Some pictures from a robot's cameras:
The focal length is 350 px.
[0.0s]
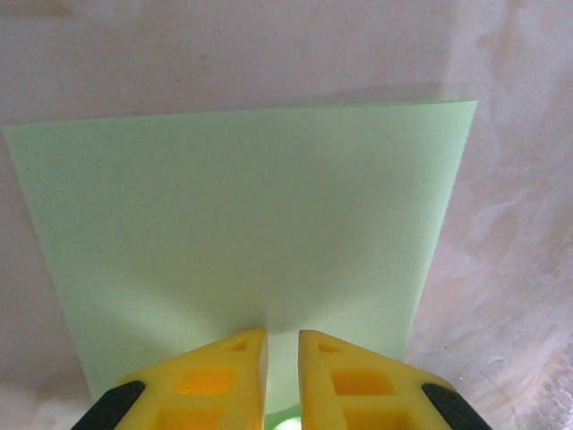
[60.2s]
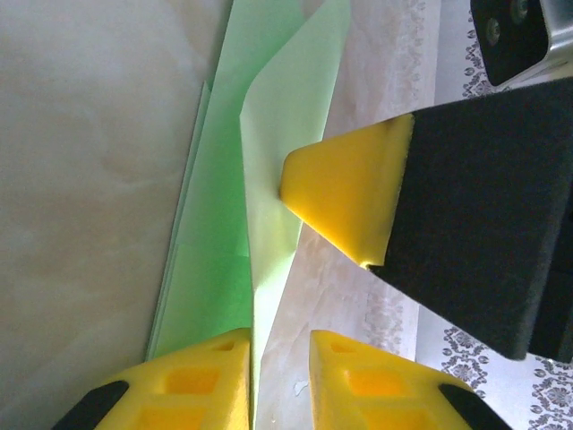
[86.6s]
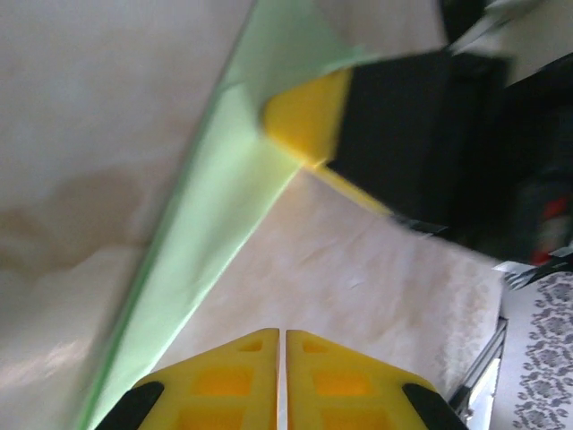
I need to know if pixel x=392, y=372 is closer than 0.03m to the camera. No
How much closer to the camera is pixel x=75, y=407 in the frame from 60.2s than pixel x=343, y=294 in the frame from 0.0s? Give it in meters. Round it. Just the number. 0.05
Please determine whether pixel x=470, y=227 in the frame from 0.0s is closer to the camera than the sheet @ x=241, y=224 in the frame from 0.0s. No
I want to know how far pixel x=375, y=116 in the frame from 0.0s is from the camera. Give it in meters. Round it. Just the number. 0.08
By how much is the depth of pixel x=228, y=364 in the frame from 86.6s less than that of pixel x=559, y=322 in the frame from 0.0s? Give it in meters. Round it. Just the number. 0.13
